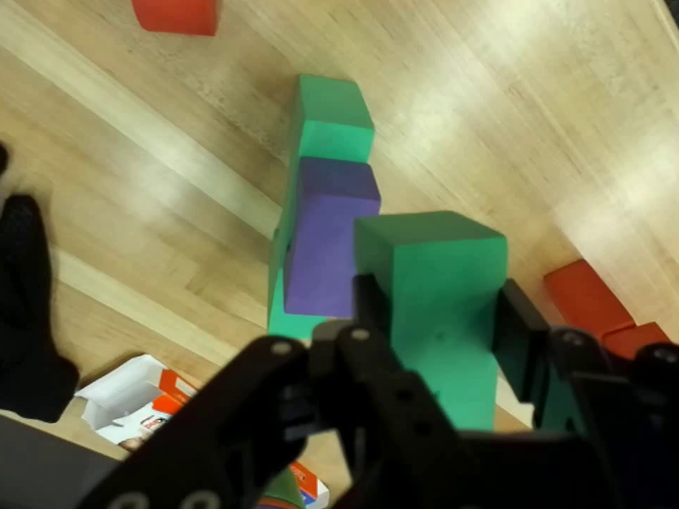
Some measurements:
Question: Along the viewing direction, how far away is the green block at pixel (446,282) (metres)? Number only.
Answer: 0.150

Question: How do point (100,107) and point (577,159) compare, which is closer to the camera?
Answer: point (100,107)

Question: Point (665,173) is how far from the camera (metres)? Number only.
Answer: 0.381

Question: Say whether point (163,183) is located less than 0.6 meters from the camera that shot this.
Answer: Yep

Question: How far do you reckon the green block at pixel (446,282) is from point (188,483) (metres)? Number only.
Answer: 0.093

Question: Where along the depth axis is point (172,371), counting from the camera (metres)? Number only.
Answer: 0.462

